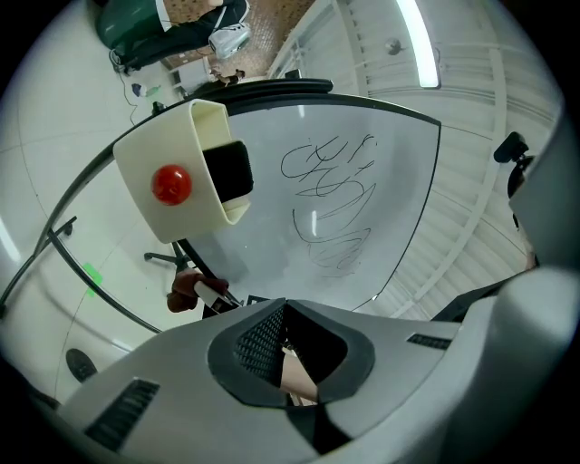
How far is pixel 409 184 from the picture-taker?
0.358m

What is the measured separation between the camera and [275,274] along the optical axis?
351mm

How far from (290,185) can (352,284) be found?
0.572 meters

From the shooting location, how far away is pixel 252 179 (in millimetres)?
129

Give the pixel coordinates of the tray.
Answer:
[163,146]

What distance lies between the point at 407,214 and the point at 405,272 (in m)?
2.137

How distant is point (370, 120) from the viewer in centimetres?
20.8

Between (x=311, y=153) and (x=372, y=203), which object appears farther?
(x=372, y=203)

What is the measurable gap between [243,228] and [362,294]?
0.884 metres

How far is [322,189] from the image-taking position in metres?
0.261

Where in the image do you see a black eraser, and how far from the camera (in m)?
[228,172], 0.117 m

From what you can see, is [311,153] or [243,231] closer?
[311,153]

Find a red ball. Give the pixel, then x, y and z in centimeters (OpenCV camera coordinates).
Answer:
(170, 184), at (-8.1, -3.0, 7.7)

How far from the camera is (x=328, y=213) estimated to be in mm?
299

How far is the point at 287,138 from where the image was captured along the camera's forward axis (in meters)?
0.191

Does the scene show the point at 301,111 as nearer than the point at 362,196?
Yes

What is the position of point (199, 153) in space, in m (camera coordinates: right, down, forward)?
(-0.066, -0.056, 0.086)

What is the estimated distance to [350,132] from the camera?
0.214m

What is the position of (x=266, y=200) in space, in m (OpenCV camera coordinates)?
(-0.036, -0.047, 0.237)

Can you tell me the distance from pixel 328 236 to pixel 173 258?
4.236 ft
